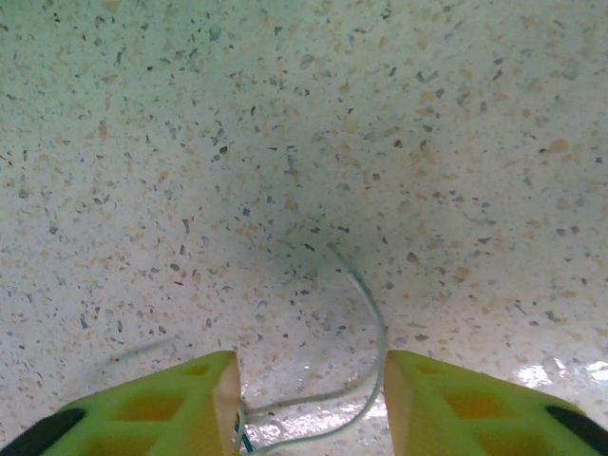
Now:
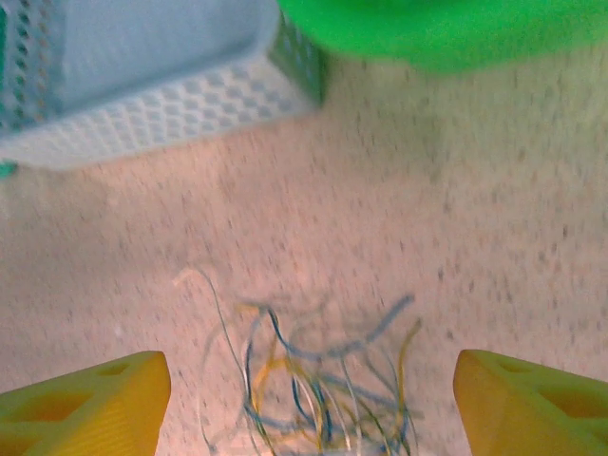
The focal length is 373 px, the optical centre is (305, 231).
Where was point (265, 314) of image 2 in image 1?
out of view
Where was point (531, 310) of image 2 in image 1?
[189, 338]
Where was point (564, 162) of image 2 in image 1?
[152, 124]
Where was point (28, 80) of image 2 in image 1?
out of view
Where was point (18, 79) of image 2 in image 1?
out of view
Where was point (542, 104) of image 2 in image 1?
[98, 40]
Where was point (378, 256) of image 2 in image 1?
[11, 318]
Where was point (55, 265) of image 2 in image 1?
out of view
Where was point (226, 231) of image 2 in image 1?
out of view
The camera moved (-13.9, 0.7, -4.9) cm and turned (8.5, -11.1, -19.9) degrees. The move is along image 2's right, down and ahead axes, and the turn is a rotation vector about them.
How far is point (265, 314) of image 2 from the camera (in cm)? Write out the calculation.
In image 1: out of view, so can't triangulate
Depth by eye ≈ 24.2 cm
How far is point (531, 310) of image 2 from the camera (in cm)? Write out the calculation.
In image 1: (189, 338)
Lens distortion: small
Corrected for the turn = (189, 338) rotated by (-8.5, 11.1, 19.9) degrees = (222, 358)
Shift in x = 222 − 531 = -309 px
Pixels from centre = 222 − 305 = -83 px
Depth = (focal length × move right − pixels from centre × move ahead) / shift = (373 × (-13.9) − (-83) × (-4.9)) / (-309) = (-5184.7 − 406.7) / (-309) = -5591.4 / (-309) = 18.1 cm
